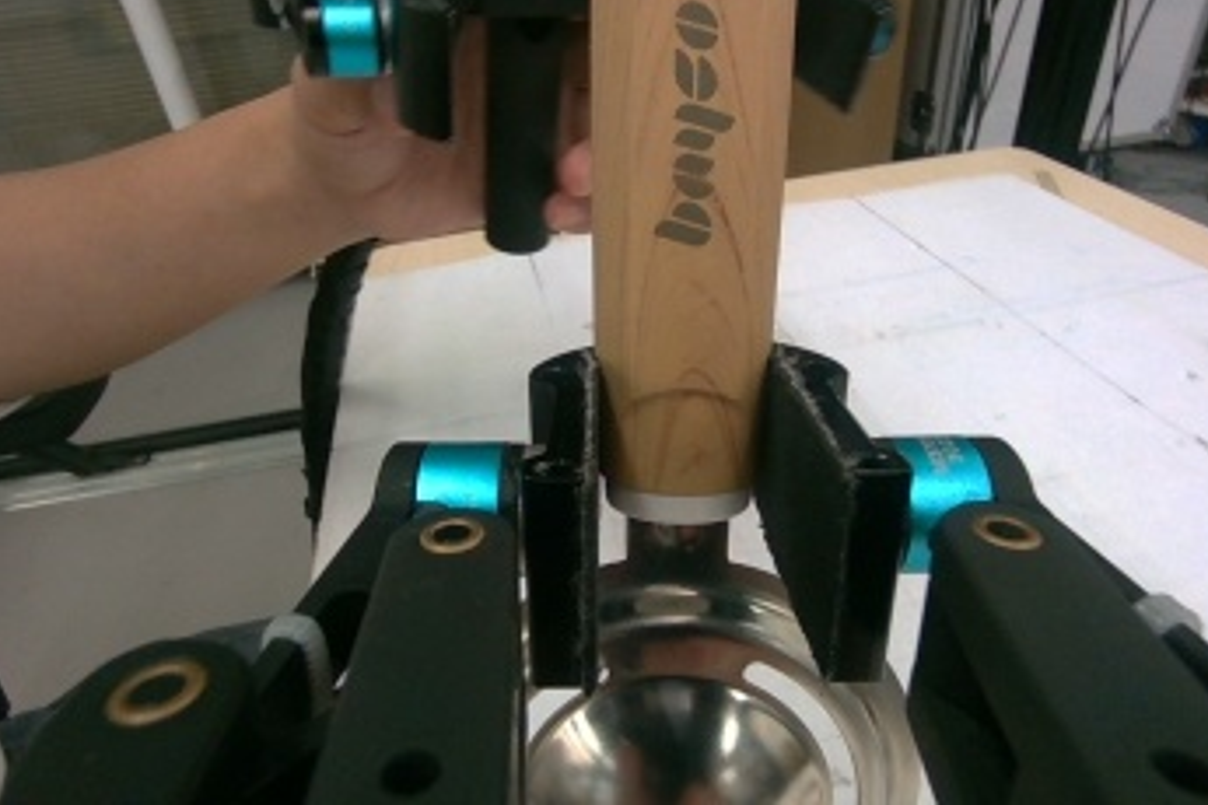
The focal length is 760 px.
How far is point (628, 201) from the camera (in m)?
0.09
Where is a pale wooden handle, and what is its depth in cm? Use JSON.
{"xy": [691, 22], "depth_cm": 8.8}
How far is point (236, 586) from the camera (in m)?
1.28
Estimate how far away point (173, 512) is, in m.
1.45
